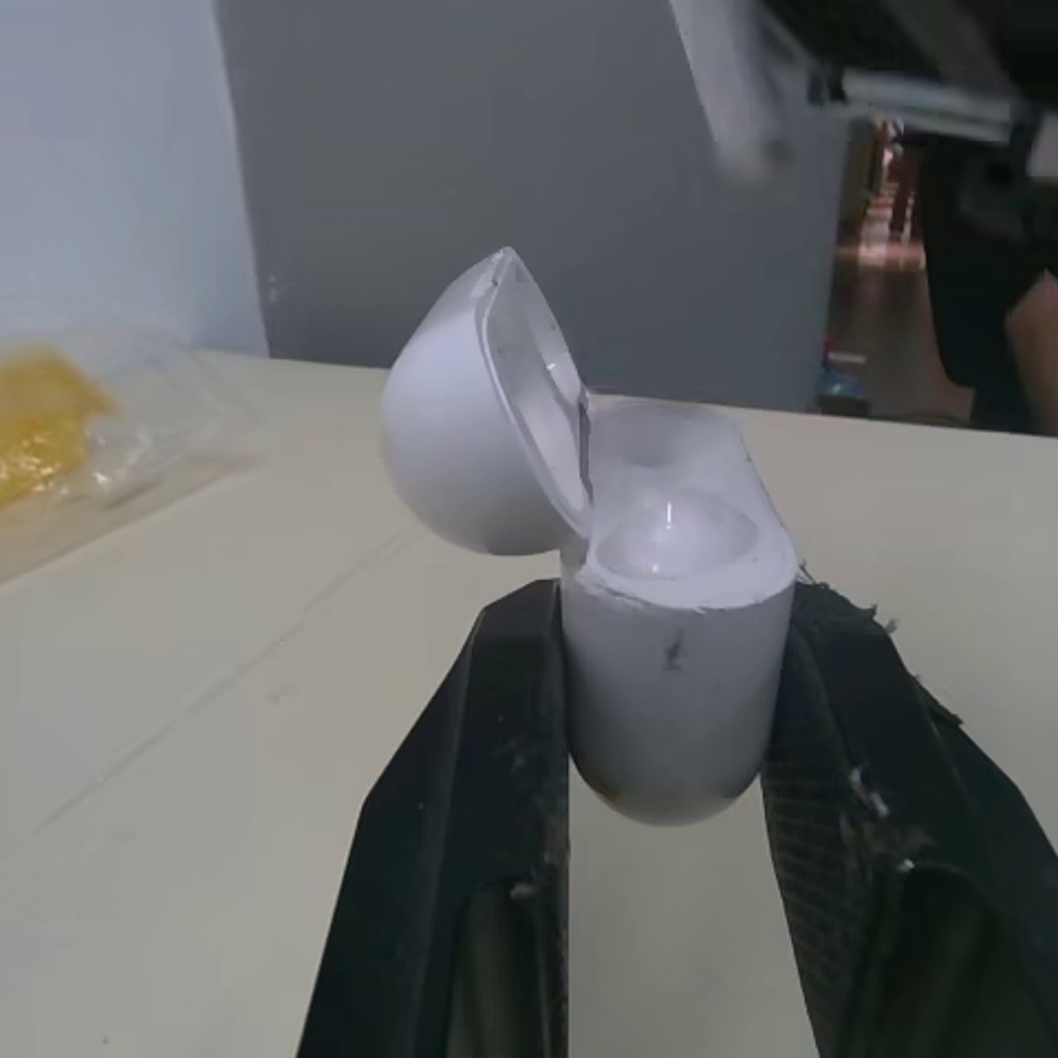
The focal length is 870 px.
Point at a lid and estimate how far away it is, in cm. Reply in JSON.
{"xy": [486, 397], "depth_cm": 7.3}
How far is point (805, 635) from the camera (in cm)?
7.6
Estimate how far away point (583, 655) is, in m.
0.076
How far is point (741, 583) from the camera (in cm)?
7.2
